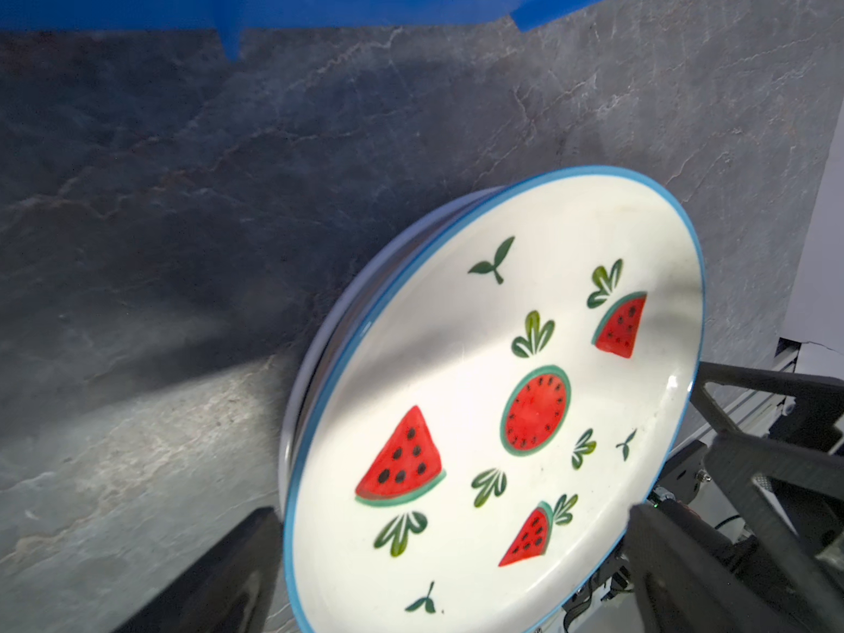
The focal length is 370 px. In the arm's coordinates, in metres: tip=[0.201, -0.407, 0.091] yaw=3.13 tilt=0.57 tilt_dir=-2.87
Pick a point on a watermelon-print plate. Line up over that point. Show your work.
Watermelon-print plate: pixel (492, 415)
Where the gripper would land: (384, 452)
Error right in the picture ≈ 0.050 m
Error up in the picture ≈ -0.005 m, ignoring height (the point only appears above the landing spot because of the viewpoint)
Picture right, in the arm's axes = (cos(yaw), sin(yaw)) = (cos(3.13), sin(3.13)) = (-1.000, 0.012)
Picture up, in the arm's axes = (-sin(yaw), cos(yaw)) = (-0.012, -1.000)
Move = error right · picture right + error up · picture up = 0.050 · (-1.000, 0.012) + (-0.005) · (-0.012, -1.000) = (-0.050, 0.006) m
Goal = tip + move = (0.201, -0.407) + (-0.050, 0.006) = (0.151, -0.401) m
Length of the move = √((-0.050)² + 0.006²) = 0.050 m
Lined up before the move (within 0.02 m)? 0.050 ≥ 0.02, so no
